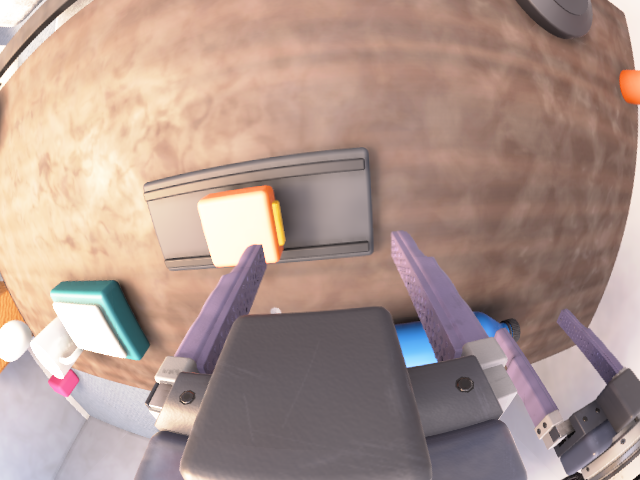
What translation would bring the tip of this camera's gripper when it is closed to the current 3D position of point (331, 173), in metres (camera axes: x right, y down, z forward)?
(0.005, -0.061, 0.048)

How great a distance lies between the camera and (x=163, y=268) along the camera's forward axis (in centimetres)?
27.2

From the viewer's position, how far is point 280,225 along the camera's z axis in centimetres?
20.7

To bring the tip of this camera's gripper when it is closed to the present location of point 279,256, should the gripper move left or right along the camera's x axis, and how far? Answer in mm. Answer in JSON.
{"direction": "left", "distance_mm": 37}

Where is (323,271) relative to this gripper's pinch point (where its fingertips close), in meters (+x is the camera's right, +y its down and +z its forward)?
(-0.001, 0.026, 0.099)

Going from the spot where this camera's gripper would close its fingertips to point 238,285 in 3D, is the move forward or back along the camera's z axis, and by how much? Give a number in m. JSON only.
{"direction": "back", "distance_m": 0.045}

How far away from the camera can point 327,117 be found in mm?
208

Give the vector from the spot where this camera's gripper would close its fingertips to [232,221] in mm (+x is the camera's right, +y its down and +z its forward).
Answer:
(-71, -20, 28)

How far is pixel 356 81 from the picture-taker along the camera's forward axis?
0.640 feet

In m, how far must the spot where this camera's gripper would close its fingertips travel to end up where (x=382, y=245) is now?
0.103

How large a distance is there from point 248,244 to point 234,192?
0.138 ft

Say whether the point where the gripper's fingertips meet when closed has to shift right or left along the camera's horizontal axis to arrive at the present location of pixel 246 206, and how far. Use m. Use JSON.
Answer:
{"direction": "left", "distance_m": 0.059}

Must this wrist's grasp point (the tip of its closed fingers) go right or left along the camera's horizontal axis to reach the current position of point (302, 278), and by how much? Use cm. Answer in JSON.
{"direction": "left", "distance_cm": 2.3}

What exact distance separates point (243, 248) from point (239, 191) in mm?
45

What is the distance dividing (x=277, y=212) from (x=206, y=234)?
6.1 cm

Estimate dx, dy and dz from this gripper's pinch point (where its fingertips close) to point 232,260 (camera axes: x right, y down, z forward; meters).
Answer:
(-0.076, 0.011, 0.042)

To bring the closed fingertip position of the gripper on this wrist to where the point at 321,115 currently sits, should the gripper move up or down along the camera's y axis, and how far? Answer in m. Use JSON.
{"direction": "up", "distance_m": 0.110}

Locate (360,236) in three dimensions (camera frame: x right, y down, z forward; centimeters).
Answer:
(3.6, -0.3, 23.8)

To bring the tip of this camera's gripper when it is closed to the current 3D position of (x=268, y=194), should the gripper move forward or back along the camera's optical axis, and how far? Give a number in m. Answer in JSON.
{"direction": "forward", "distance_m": 0.024}

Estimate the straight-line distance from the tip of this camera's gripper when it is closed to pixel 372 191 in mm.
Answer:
92
